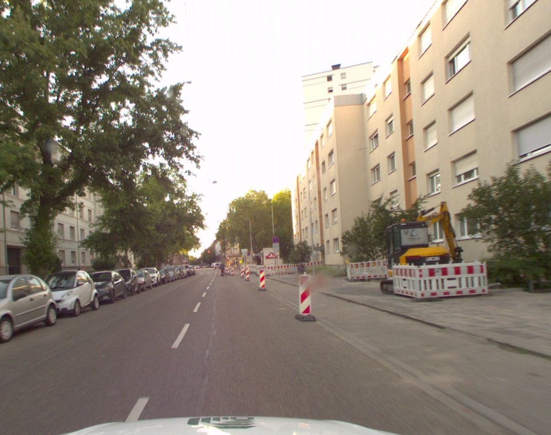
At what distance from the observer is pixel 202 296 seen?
63.7 ft

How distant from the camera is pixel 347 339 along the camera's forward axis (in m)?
8.11

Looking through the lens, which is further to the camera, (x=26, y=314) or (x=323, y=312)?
(x=323, y=312)

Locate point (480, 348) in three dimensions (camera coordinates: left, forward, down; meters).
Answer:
(-3.21, 6.91, 2.09)

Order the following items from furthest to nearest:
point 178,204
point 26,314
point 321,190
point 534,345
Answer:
point 178,204 → point 321,190 → point 26,314 → point 534,345

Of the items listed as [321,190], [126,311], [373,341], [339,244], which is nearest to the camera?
[373,341]

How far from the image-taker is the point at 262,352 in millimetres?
6884

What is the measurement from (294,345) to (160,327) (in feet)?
12.4

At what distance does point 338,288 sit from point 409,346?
13.0 meters

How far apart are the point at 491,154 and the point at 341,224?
18449 millimetres

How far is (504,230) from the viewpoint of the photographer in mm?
14019

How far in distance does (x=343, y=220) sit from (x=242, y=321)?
1110 inches

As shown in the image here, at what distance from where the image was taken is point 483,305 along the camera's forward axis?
11.5m

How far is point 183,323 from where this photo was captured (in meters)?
10.3

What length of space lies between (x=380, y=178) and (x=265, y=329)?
30587mm

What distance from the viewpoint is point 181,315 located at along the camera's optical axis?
12.0 m

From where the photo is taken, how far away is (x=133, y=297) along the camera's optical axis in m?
19.5

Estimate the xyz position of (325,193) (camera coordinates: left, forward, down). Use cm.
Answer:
(-497, 4569, -244)

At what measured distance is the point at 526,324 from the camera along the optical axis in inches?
332

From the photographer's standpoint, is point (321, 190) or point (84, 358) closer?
point (84, 358)

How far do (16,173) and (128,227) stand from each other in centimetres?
2132

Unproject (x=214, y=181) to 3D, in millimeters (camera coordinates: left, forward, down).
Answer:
(5752, 37425, -3220)

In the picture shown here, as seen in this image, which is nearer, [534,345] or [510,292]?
[534,345]
